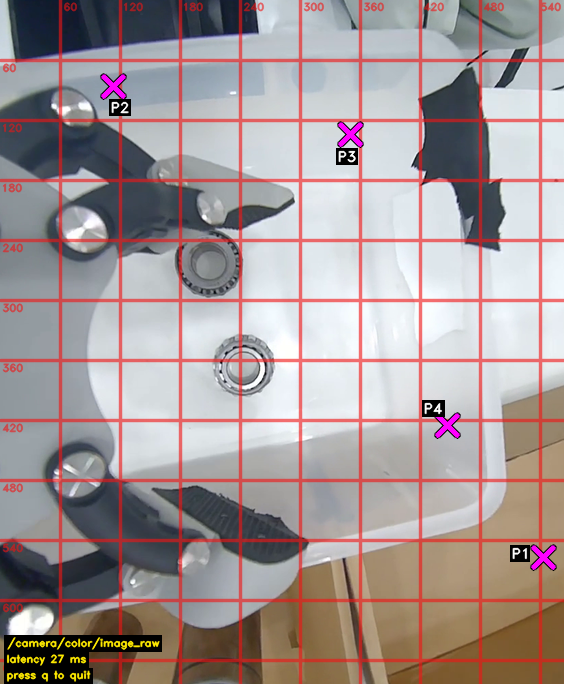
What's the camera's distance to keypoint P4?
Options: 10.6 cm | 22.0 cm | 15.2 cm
15.2 cm

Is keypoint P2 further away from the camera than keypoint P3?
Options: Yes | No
No

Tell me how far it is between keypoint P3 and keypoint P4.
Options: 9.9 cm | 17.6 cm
17.6 cm

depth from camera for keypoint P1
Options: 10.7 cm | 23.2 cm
23.2 cm

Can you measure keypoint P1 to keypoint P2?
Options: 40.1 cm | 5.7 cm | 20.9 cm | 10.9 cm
40.1 cm

